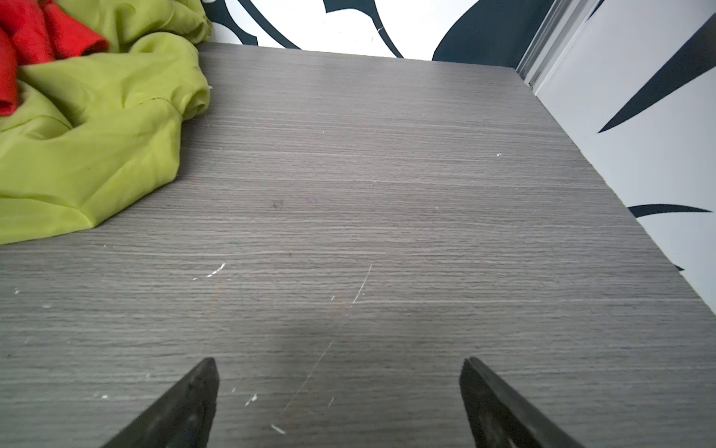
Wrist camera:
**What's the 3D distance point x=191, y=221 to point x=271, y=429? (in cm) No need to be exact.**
About 13 cm

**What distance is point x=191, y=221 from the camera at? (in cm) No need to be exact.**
About 18 cm

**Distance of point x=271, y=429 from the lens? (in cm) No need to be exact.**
About 12 cm

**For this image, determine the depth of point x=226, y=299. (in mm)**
About 147 mm

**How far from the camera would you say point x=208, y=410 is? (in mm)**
About 85 mm

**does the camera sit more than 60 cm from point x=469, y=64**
No

